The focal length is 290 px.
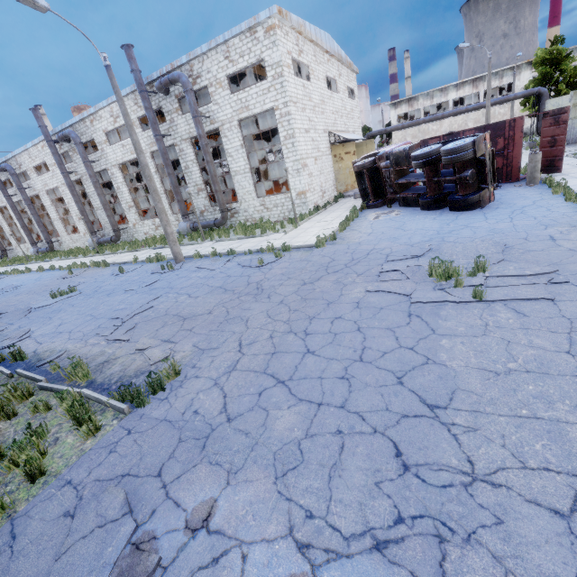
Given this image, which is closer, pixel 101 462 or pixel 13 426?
pixel 101 462

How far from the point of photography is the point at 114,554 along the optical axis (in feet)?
9.34

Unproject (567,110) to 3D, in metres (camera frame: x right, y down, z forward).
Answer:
(13.16, -8.40, 13.61)

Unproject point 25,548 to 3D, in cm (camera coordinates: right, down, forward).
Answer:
(-283, 280, 311)

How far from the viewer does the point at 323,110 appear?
73.2 feet

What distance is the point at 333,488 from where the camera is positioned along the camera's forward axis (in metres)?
3.00

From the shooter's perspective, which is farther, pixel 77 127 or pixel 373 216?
pixel 77 127

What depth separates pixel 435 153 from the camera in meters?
12.3

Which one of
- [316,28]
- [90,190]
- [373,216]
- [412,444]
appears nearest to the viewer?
[412,444]

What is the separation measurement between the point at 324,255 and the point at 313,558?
29.4 ft

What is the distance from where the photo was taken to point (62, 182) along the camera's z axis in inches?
1189

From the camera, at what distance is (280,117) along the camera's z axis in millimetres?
18016

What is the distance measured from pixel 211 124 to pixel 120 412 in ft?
67.8

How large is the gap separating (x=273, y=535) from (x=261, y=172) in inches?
1611

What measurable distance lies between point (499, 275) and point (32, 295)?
67.2 feet

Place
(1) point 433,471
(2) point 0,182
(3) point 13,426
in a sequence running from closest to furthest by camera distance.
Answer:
(1) point 433,471, (3) point 13,426, (2) point 0,182

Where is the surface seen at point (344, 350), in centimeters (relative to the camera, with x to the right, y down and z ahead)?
(100, 110, 512)

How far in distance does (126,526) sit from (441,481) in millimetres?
3269

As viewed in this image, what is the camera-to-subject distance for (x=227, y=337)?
647 centimetres

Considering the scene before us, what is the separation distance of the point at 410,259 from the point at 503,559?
7151 millimetres

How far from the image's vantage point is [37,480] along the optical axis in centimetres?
391

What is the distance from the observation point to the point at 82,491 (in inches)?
142

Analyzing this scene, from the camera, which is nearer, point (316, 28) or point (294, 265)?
point (294, 265)
